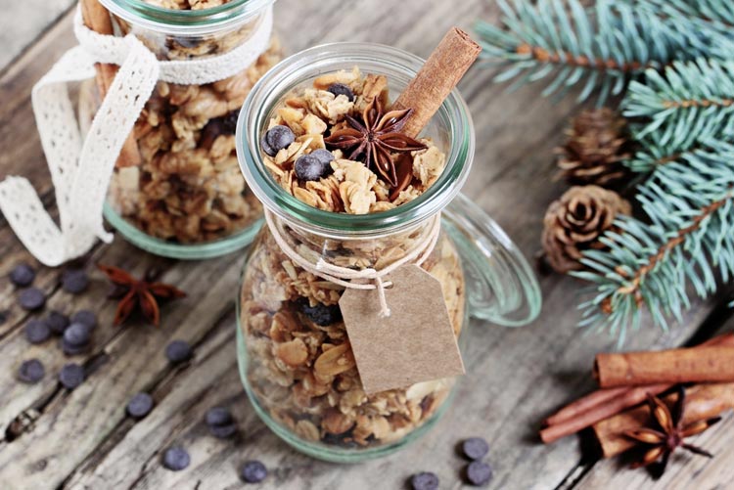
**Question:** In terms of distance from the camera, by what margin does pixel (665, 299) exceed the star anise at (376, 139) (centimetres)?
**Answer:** 10.3 cm.

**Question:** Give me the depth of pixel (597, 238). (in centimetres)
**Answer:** 54.6 cm.

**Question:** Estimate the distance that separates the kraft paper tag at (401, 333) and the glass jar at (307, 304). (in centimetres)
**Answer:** 3.2 cm.

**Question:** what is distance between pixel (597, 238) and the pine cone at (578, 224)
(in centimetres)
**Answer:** 1.0 cm.

